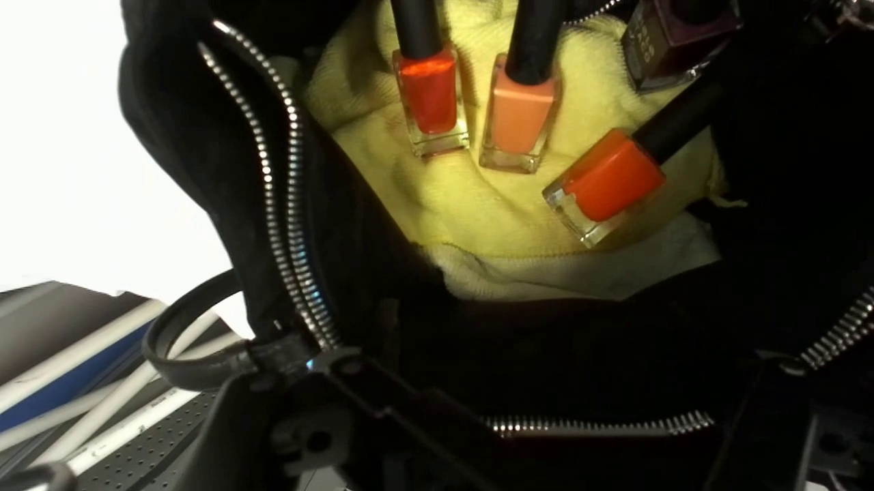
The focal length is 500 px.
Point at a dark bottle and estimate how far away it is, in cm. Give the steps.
Position in the image: (681, 29)
Opposite edges: (623, 46), (723, 46)
Apparent span = 723 − 623 = 100 px
True span ≈ 3.7 cm
Depth = focal length × true span ÷ apparent span = 500 × 3.7 ÷ 100 = 18.5 cm
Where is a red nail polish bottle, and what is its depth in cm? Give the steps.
Position in the image: (426, 58)
Opposite edges: (397, 80), (458, 70)
Apparent span = √((458 − 397)² + (80 − 70)²) = 62 px
True span ≈ 2.5 cm
Depth = focal length × true span ÷ apparent span = 500 × 2.5 ÷ 62 = 20.2 cm
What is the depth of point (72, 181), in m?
0.369
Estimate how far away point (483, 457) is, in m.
0.081
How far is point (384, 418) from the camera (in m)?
0.094
